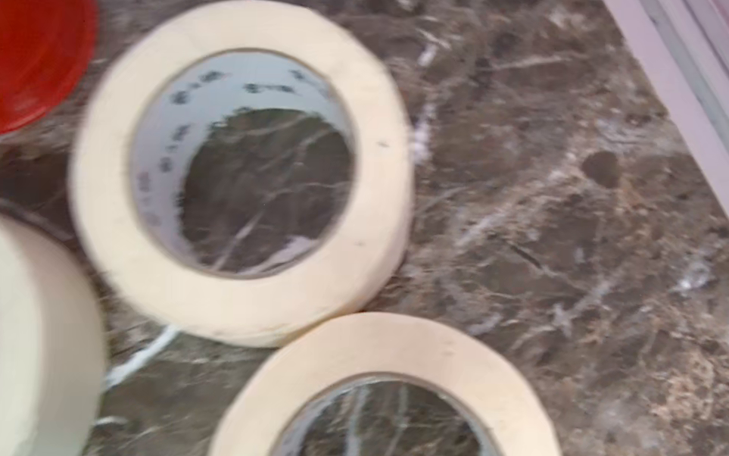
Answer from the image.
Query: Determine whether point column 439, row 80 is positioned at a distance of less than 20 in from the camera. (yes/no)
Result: yes
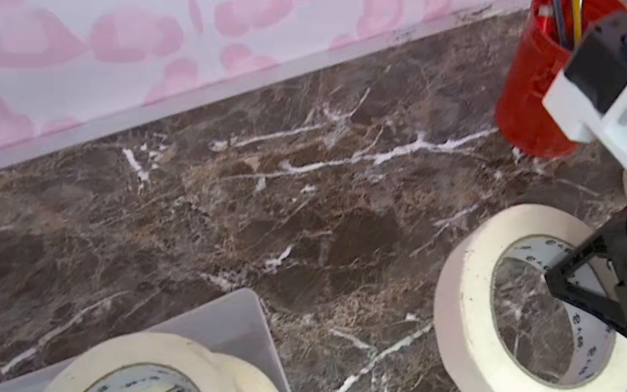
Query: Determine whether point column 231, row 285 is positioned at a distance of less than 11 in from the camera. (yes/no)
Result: no
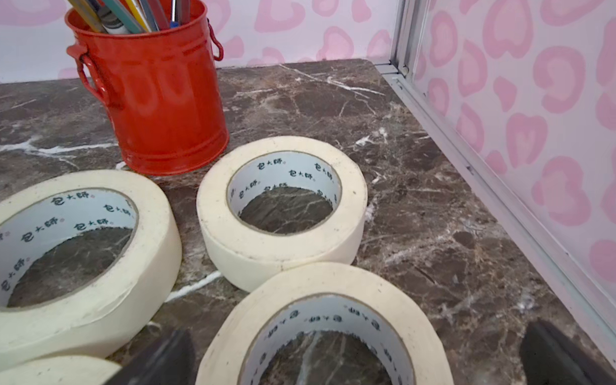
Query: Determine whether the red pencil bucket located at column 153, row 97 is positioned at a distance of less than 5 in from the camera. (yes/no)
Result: no
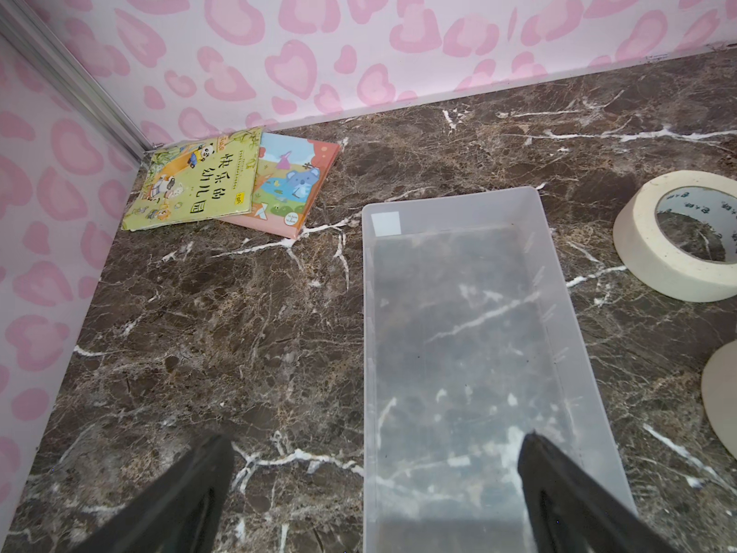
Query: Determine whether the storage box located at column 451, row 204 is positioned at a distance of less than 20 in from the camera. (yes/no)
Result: yes
